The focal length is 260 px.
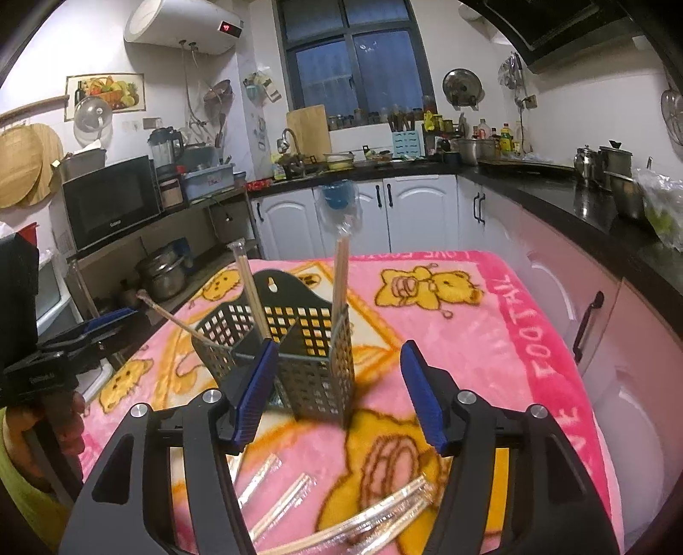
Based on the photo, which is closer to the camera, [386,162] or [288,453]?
[288,453]

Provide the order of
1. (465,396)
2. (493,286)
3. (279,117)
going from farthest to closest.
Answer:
(279,117)
(493,286)
(465,396)

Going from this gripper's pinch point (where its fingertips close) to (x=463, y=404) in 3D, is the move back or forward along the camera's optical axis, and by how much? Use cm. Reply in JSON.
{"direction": "back", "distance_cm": 5.7}

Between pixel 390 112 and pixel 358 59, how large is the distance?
56.4 centimetres

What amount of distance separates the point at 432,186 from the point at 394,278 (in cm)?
96.9

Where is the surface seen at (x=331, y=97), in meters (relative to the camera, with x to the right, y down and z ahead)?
(-0.066, -1.484, 1.755)

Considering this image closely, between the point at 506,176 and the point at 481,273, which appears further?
the point at 506,176

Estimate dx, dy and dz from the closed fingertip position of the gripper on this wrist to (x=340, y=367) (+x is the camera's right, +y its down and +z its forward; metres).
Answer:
(0.000, 0.050, 0.121)

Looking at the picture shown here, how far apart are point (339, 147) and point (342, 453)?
6.423ft

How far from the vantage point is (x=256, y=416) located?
0.274ft

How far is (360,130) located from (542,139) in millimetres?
1279

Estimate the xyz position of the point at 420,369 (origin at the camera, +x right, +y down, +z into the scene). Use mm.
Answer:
(33, 35, 97)

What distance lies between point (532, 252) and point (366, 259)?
1.392 feet

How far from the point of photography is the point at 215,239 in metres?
1.73

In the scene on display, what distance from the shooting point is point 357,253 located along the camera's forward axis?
1596mm

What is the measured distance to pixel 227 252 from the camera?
59.36 inches

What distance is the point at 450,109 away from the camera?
1467 millimetres

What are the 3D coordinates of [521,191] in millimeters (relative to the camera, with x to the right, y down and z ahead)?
(408, -198, 459)

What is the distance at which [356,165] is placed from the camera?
154.5 centimetres

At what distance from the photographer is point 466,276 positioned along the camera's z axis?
51.5cm

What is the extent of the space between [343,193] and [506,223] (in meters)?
0.88

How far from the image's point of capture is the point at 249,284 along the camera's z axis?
28.9 centimetres

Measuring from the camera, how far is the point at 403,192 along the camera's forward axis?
1347 mm

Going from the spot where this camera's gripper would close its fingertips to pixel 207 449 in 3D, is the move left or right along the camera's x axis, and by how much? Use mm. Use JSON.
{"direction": "left", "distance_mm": 37}

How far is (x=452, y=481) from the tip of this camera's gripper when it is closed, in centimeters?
8.7

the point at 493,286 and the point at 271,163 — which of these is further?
the point at 271,163

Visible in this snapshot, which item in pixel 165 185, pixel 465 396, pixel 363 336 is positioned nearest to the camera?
pixel 465 396
